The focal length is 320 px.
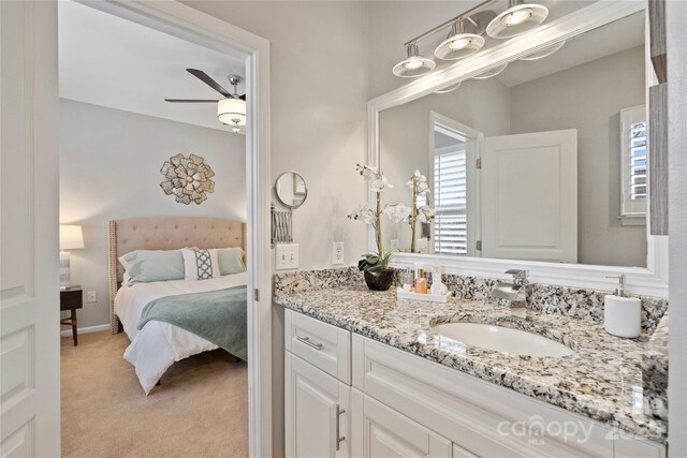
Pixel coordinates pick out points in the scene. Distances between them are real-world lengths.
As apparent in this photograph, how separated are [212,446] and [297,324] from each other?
1.11 metres

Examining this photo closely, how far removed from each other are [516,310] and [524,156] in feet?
1.95

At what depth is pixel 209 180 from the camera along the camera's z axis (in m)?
4.53

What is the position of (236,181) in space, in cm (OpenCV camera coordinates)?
(-161, -71, 482)

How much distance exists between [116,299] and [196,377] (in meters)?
1.72

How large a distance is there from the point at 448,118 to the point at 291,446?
163 centimetres

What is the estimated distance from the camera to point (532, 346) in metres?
0.99

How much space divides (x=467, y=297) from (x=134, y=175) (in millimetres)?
4193

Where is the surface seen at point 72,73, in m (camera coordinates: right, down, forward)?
(-2.46, -1.41, 2.89)

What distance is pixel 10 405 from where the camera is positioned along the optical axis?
2.66ft

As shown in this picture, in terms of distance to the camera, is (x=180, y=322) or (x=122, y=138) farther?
(x=122, y=138)

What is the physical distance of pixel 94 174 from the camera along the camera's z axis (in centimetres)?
372

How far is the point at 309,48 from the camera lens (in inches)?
63.1

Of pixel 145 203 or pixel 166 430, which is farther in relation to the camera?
pixel 145 203

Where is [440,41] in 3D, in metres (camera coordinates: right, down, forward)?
(0.46, -0.88, 1.49)

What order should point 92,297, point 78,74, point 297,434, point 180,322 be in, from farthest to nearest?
1. point 92,297
2. point 78,74
3. point 180,322
4. point 297,434

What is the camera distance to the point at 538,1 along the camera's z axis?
116 centimetres

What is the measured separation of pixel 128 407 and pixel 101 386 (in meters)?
0.48

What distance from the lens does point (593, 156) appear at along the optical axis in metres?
1.08

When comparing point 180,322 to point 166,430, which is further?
point 180,322

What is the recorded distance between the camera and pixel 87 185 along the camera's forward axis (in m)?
3.67

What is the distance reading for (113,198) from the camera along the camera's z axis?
3842 mm

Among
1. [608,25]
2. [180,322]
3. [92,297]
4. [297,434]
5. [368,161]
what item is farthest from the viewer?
[92,297]
